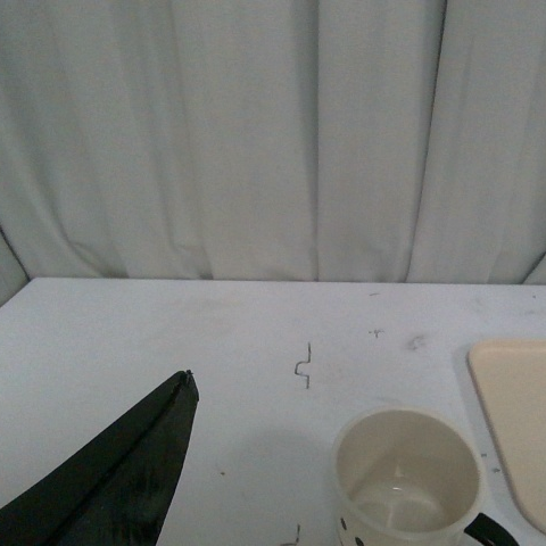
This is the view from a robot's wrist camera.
What's the approach-axis offset to the mug at column 407, row 472 from the fingertips, in centimeters? Round it. 15 cm
to point at the mug at column 407, row 472 how must the gripper move in left right and up down
I need it in centimeters. Round it. Right by 5 cm, down by 23 cm
